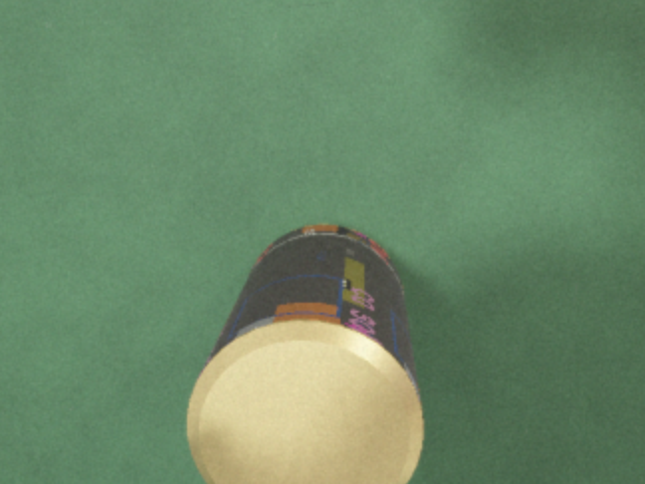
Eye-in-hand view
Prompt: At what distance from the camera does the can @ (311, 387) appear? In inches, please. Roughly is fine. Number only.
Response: 8

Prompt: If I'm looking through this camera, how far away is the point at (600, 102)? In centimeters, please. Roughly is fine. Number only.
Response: 30

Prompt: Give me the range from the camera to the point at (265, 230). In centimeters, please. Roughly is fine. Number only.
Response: 32

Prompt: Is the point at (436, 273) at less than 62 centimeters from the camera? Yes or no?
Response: yes

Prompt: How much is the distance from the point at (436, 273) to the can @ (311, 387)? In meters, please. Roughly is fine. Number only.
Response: 0.13

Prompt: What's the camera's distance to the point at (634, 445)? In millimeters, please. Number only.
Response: 338

